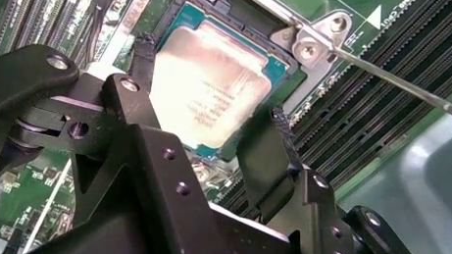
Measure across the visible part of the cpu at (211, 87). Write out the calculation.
True size ≈ 4.4 cm
Edge pixels: (157, 53), (252, 114)
Size in pixels = sqrt((252 - 157)^2 + (114 - 53)^2) = 113 px
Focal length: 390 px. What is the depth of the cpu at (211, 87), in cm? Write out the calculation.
Depth = focal length * true size / size in pixels = 390 * 4.4 / 113 = 15.2 cm
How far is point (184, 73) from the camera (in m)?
0.142
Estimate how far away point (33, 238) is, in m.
0.210
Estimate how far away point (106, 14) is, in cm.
13.9
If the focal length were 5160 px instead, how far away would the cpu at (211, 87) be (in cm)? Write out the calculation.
Depth = focal length * true size / size in pixels = 5160 * 4.4 / 113 = 200.9 cm
